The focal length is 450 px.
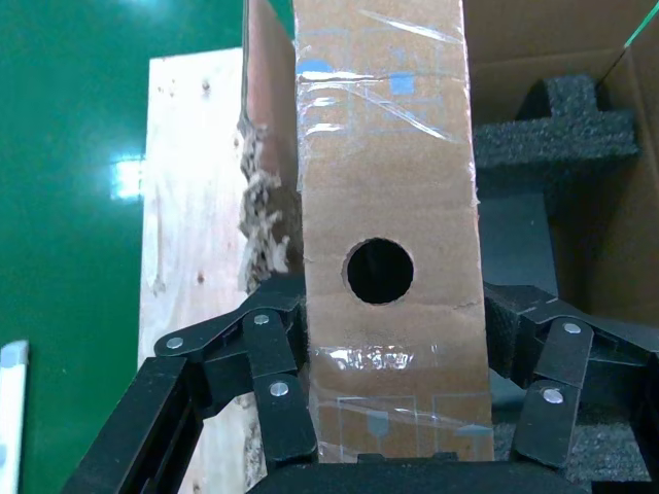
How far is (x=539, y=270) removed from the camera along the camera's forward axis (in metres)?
0.46

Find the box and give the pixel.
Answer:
(385, 205)

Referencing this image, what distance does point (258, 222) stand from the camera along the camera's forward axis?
10.34 inches

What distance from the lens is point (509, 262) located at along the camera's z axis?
46.4 cm

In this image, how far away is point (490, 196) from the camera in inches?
18.44

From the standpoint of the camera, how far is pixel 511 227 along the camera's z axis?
467 mm

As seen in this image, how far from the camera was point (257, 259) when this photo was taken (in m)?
0.26
